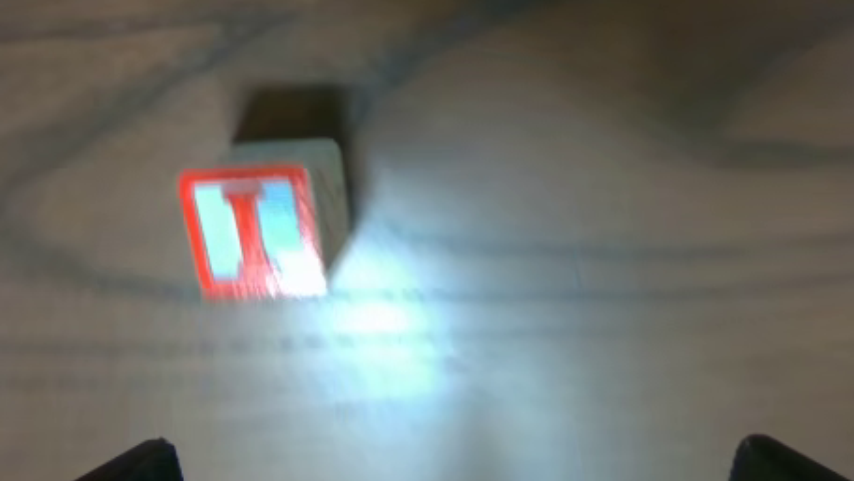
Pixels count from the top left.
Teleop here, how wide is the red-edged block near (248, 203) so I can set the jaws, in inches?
Around 1.1 inches, I'd say.
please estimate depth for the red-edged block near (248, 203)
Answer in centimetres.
I'd estimate 13.1 centimetres.
